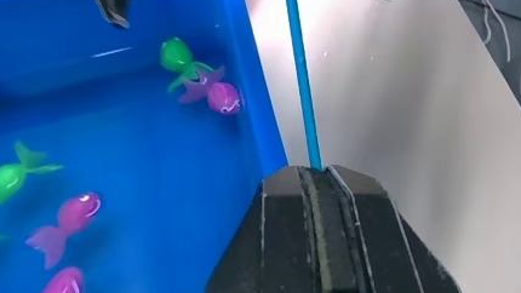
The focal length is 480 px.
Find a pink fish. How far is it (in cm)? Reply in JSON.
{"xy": [78, 211], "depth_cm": 23.8}
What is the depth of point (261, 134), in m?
0.207
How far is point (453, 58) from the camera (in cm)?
31.0
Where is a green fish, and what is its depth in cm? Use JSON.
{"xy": [7, 178], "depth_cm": 24.4}
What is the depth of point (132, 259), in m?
0.232
